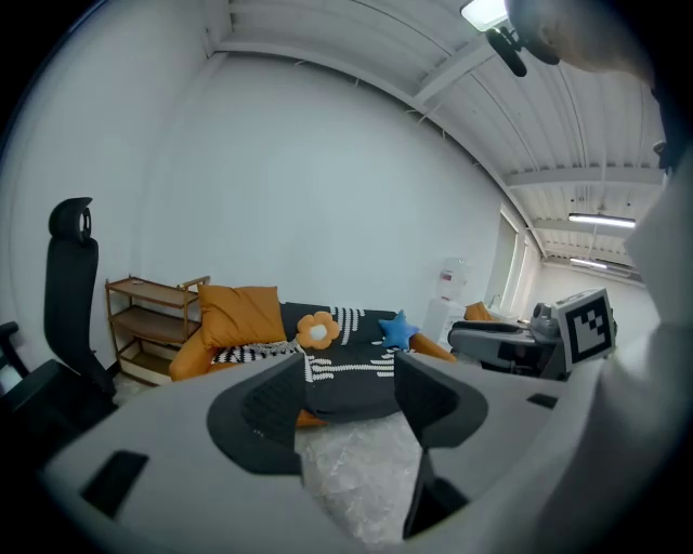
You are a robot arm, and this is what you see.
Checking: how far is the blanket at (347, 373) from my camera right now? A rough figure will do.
90 cm.
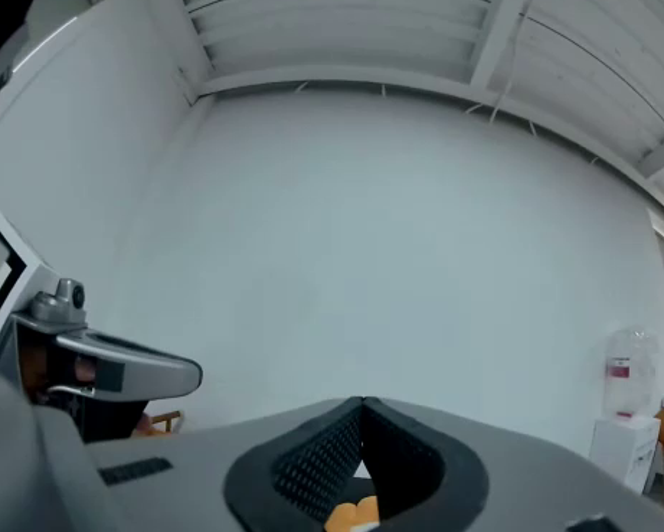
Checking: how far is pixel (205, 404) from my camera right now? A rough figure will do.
71 cm.
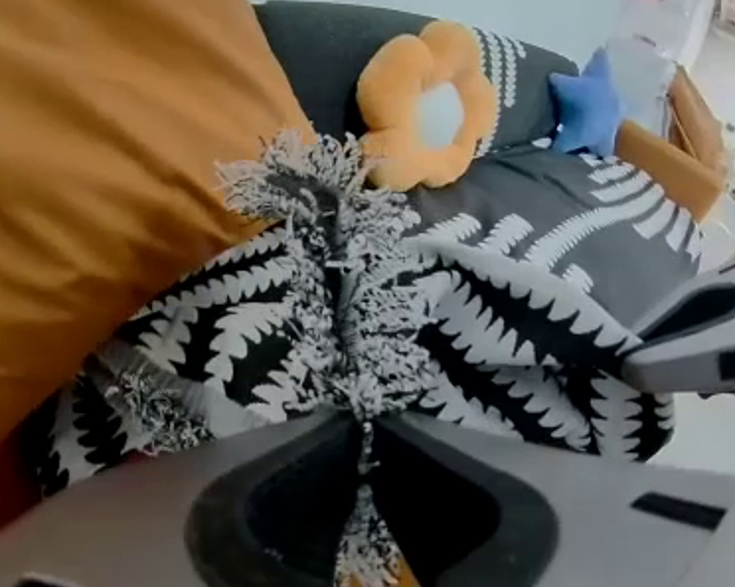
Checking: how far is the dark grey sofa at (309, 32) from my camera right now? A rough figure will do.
31 cm.
